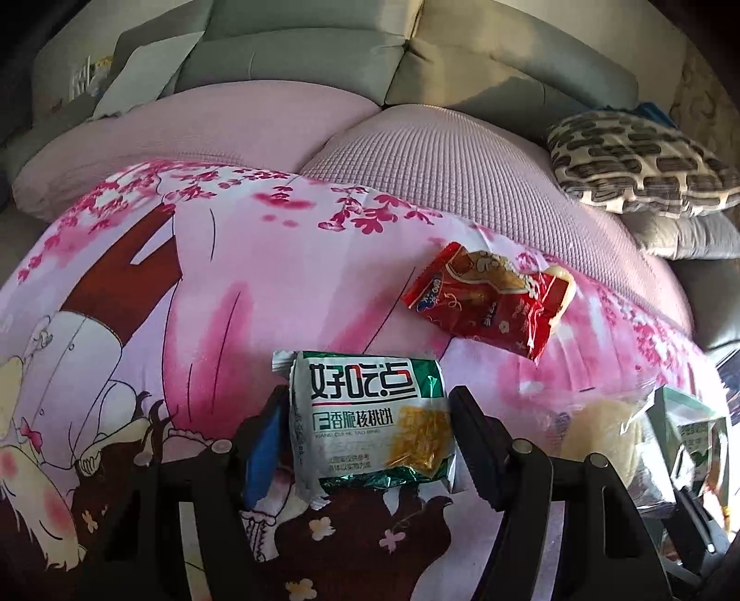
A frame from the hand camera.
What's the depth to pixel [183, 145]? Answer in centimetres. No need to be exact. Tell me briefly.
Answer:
Pixel [183, 145] has a depth from the camera of 28 centimetres.
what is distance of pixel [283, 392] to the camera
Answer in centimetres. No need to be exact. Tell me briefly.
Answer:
The distance between the lens and pixel [283, 392] is 11 centimetres.
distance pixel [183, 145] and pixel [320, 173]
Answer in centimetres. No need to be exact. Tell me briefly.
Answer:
Between pixel [183, 145] and pixel [320, 173], the distance is 23 centimetres.
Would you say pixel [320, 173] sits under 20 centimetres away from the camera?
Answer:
no
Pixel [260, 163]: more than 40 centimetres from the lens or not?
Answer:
no
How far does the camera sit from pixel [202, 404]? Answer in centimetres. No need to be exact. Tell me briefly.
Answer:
Pixel [202, 404] appears at a camera distance of 10 centimetres.
